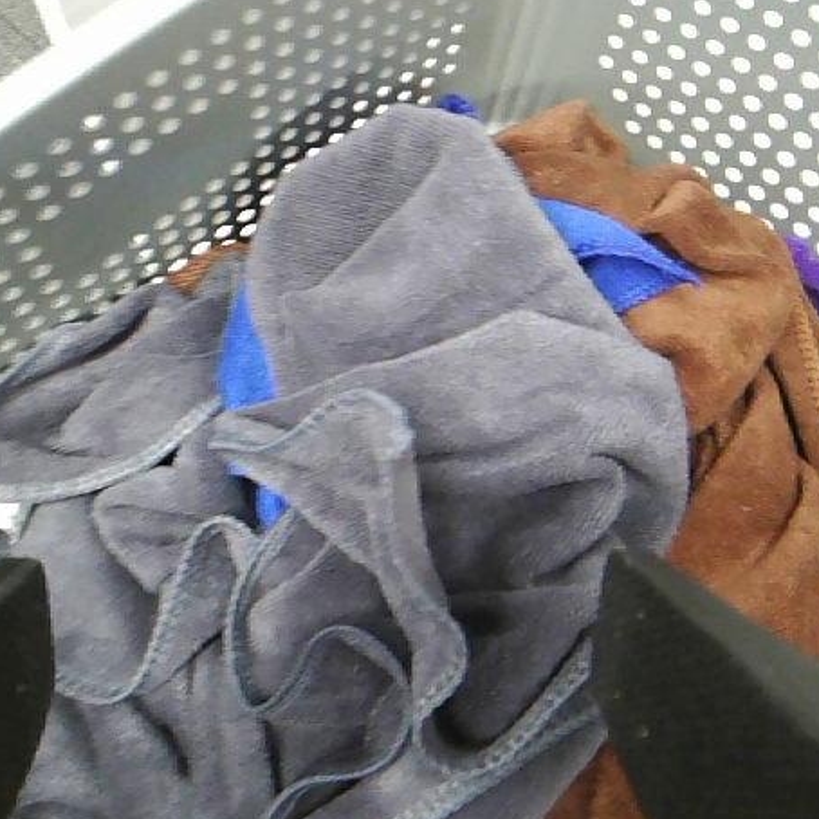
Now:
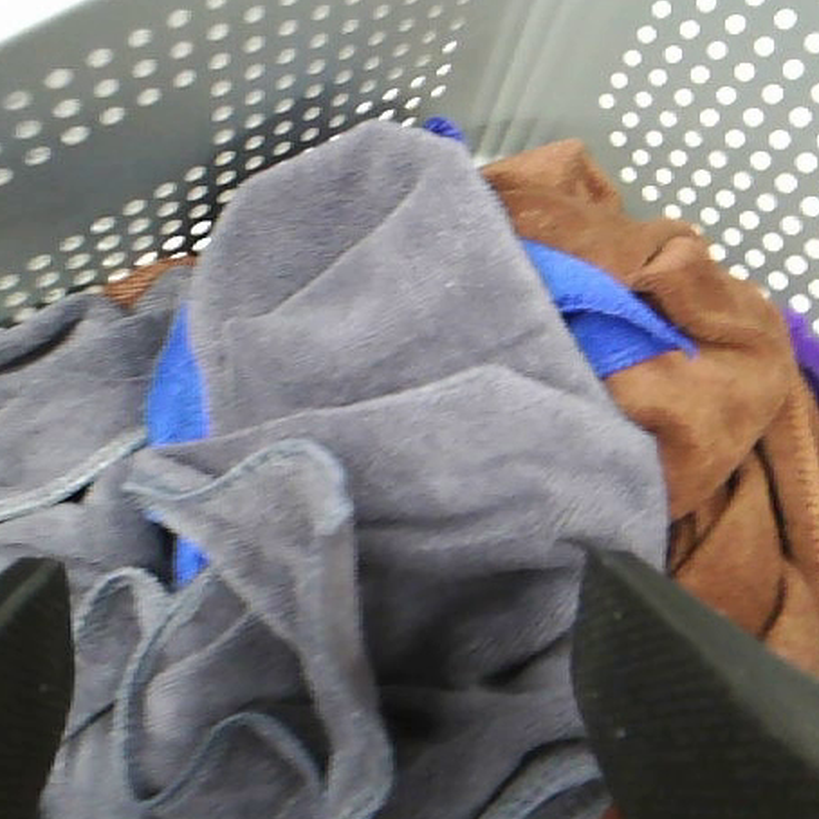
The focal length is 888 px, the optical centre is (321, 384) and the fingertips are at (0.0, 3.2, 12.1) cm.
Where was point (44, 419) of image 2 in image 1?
[131, 396]
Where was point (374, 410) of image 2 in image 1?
[420, 359]
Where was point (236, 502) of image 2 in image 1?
[309, 448]
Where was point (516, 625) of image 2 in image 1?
[562, 530]
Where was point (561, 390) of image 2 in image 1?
[584, 326]
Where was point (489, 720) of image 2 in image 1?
[546, 608]
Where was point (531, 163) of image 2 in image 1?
[541, 126]
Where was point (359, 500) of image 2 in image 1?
[416, 437]
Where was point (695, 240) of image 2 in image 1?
[697, 182]
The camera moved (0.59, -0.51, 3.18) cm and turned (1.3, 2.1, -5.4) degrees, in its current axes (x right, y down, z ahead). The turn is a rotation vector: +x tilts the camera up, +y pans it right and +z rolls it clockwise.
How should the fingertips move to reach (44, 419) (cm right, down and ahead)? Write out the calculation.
Match in image 1: (131, 396)
Lens distortion: small
Without the rotation = (131, 396) rotated by (-1.3, -2.1, 5.4) degrees = (95, 397)
Disparity in x = 95 - 44 = 51 px
Pixels from centre = 95 - 321 = -226 px
Depth = (focal length * move right - pixels from centre * move ahead) / disparity = (888 * 0.59 - (-226) * 3.18) / 51 = (523.92 - (-718.68)) / 51 = 1242.6 / 51 = 24.4 cm
Right of the camera = (x - centre x) * depth / focal length = (44 - 321) * 24.4 / 888 = -7.6 cm
Down from the camera = (y - centre y) * depth / focal length = (419 - 384) * 24.4 / 888 = 1.0 cm
Offset = (right, down, depth) - fingertips = (-7.6, 1.0, 24.4) - (0.0, 3.2, 12.1) = (-7.6, -2.2, 12.3) cm
Between the fingers? no
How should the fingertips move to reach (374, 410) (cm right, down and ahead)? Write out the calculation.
Match in image 1: (420, 359)
Lens distortion: small
Without the rotation = (420, 359) rotated by (-1.3, -2.1, 5.4) degrees = (388, 387)
Disparity in y = 387 - 410 = -23 px
Pixels from centre = 387 - 384 = 3 px
Depth = (focal length * move down - pixels from centre * move ahead) / disparity = (888 * (-0.51) - 3 * 3.18) / (-23) = (-452.88 - 9.54) / (-23) = -462.42 / (-23) = 20.1 cm
Right of the camera = (x - centre x) * depth / focal length = (374 - 321) * 20.1 / 888 = 1.2 cm
Down from the camera = (y - centre y) * depth / focal length = (410 - 384) * 20.1 / 888 = 0.6 cm
Offset = (right, down, depth) - fingertips = (1.2, 0.6, 20.1) - (0.0, 3.2, 12.1) = (1.2, -2.6, 8.0) cm
Between the fingers? no
